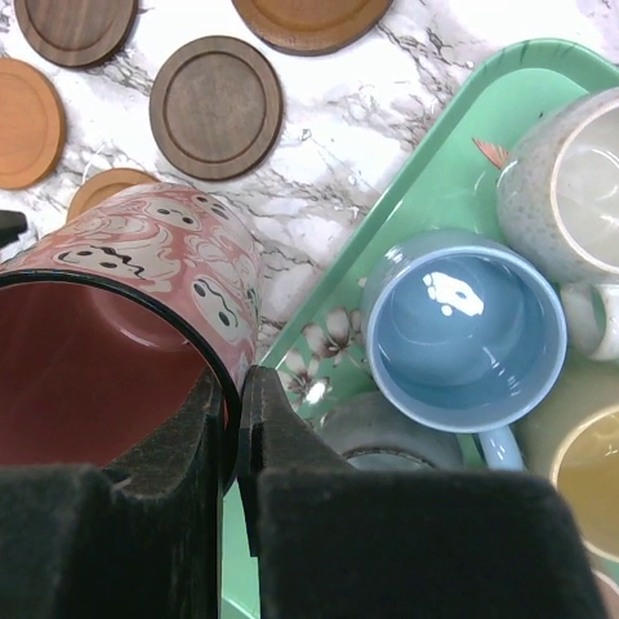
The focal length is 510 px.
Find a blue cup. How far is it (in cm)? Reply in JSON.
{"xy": [464, 329], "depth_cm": 31.6}
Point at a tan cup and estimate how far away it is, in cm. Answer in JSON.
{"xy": [597, 437], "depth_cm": 30.9}
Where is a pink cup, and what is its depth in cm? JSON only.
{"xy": [58, 360], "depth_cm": 17.8}
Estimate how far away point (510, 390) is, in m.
0.256
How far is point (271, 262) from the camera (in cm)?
34.4
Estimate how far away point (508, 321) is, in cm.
30.4
